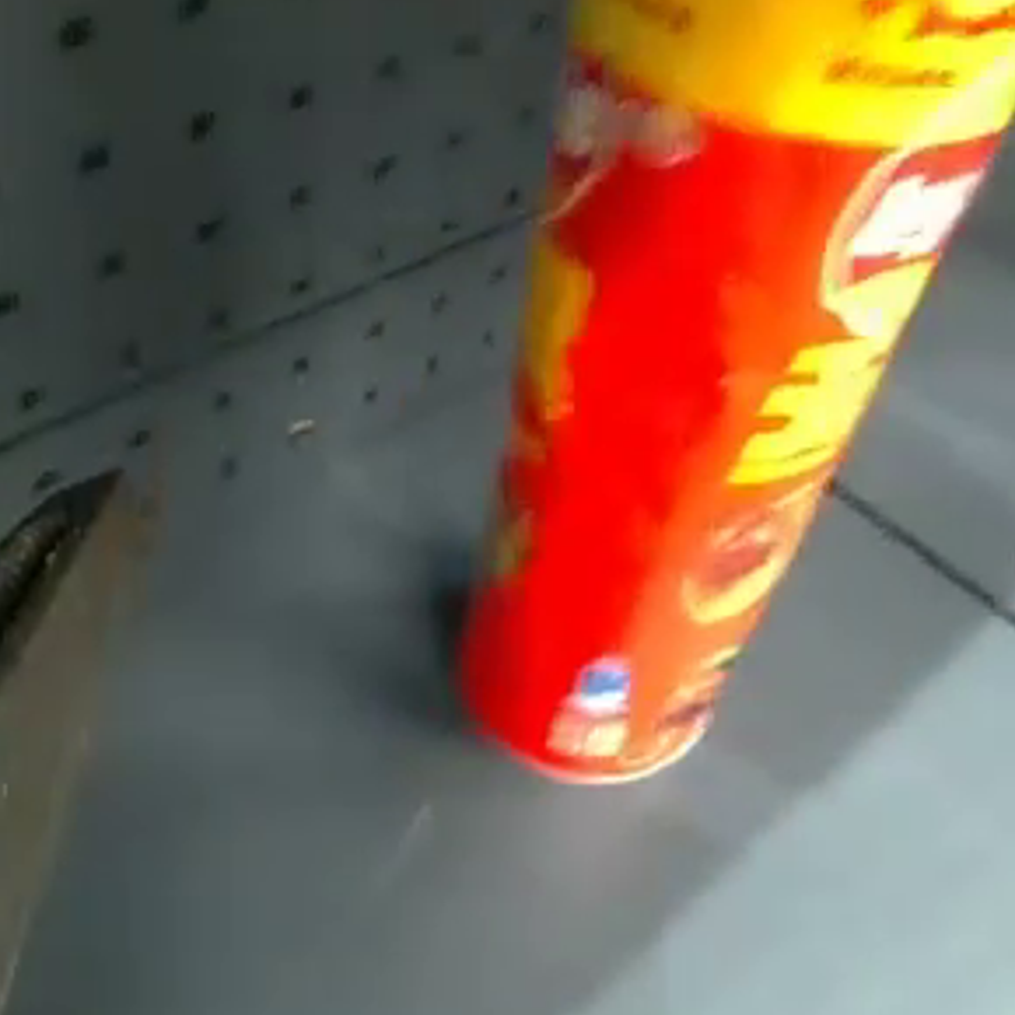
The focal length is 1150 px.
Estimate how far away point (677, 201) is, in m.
0.168
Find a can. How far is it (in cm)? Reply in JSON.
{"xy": [796, 71], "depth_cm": 14.8}
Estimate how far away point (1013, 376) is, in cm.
39.6
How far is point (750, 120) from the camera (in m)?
0.154
